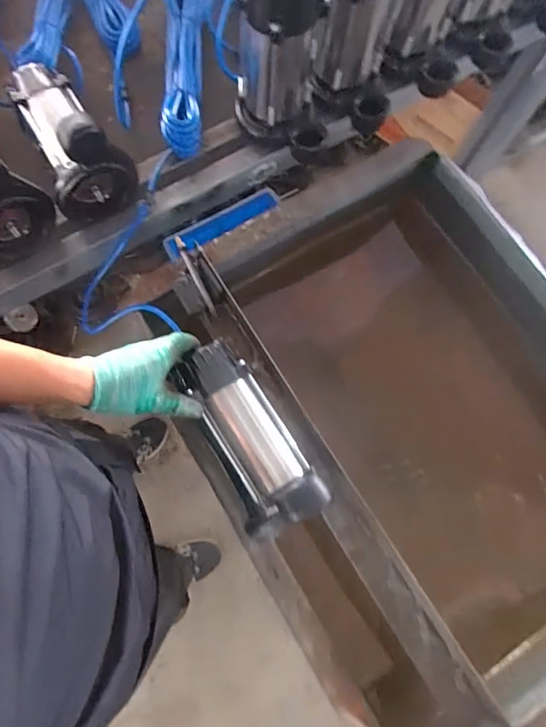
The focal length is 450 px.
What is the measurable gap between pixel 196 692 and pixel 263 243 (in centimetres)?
117.2

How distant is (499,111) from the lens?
1.15 metres

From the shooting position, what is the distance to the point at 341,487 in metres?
0.57

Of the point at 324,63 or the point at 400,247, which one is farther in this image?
the point at 400,247

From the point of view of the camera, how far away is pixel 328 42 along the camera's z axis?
681 mm

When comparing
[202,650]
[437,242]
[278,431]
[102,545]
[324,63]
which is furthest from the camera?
[202,650]

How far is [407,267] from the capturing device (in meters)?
1.17

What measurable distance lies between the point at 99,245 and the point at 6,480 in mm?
468

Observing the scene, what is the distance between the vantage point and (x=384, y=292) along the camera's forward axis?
1.21m

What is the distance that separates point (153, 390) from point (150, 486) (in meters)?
0.97

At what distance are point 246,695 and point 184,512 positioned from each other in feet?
1.64

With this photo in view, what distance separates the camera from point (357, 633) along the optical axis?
0.78 meters

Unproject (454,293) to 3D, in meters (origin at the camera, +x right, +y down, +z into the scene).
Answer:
(0.428, -0.165, 1.150)

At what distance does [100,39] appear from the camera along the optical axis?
774 millimetres

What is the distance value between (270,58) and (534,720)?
871 mm

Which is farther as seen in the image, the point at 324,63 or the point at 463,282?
the point at 463,282

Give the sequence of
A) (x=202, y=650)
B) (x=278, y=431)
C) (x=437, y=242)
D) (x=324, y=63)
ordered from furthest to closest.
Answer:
(x=202, y=650) > (x=437, y=242) > (x=324, y=63) > (x=278, y=431)

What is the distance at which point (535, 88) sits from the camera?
1.09 m

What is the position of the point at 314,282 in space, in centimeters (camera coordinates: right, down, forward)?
(10.1, -20.9, 120.6)

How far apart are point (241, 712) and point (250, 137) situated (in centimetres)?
135.0

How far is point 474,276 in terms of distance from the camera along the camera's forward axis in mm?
1117

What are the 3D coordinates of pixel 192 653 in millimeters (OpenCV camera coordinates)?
(-225, 798, 1213)

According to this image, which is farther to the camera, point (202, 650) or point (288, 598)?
point (202, 650)
